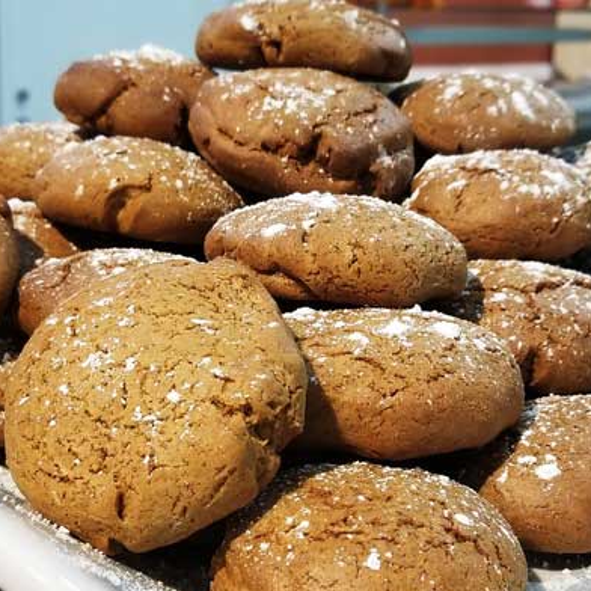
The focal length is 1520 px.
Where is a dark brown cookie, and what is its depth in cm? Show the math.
Location: (371, 563)
Opposite edges: (214, 557), (525, 572)
Apparent span = √((525 − 214)² + (572 − 557)²) = 311 px
Physical span ≈ 7.2 cm
Depth = focal length × physical span ÷ apparent span = 1520 × 7.2 ÷ 311 = 35.2 cm
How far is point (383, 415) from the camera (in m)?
0.379
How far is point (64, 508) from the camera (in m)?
0.364
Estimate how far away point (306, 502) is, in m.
0.364
